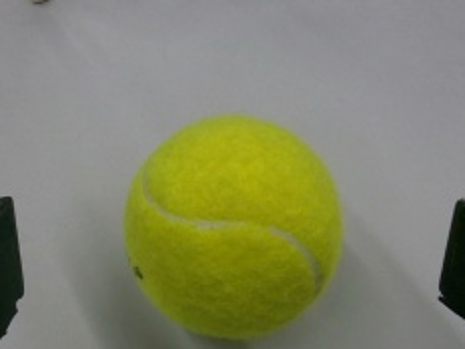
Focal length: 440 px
[request] How broad is the tennis ball at 233,217?
[reply] Around 6 cm across.
[request] distance camera the tennis ball at 233,217
[reply] Approximately 11 cm.
